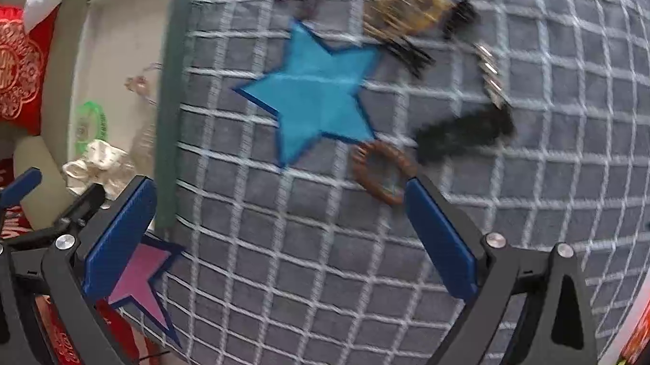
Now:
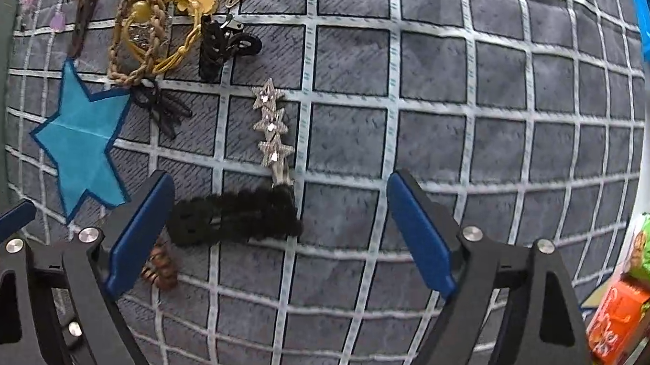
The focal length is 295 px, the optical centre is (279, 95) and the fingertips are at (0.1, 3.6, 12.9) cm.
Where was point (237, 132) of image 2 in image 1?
[467, 74]
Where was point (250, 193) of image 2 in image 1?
[484, 114]
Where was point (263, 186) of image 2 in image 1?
[490, 109]
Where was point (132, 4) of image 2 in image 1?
out of view
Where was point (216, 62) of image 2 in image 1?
[449, 28]
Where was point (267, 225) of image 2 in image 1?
[491, 134]
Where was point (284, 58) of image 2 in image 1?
[487, 29]
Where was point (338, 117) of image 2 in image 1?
[520, 65]
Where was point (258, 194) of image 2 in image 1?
[487, 112]
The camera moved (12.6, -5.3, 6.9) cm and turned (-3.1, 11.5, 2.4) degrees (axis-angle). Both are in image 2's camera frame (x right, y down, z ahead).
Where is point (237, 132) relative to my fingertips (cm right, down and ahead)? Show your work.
Same point in image 1: (467, 74)
Lens distortion: too large to triangulate
Estimated depth ~ 15.2 cm
Right of the camera = (x - centre x) * depth / focal length = (237 - 279) * 15.2 / 295 = -2.2 cm
Down from the camera = (y - centre y) * depth / focal length = (132 - 95) * 15.2 / 295 = 1.9 cm
From the fingertips = (right, down, depth) - fingertips = (-2.2, 1.9, 15.2) - (0.1, 3.6, 12.9) = (-2.3, -1.7, 2.3) cm
Is that point where the fingertips would close? no
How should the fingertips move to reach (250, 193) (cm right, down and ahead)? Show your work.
Same point in image 1: (484, 114)
Lens distortion: too large to triangulate
Estimated depth ~ 14.0 cm
Right of the camera ~ -1.4 cm
Down from the camera ~ 4.9 cm
From the fingertips = (right, down, depth) - fingertips = (-1.4, 4.9, 14.0) - (0.1, 3.6, 12.9) = (-1.5, 1.3, 1.1) cm
Is that point where the fingertips would close? maybe
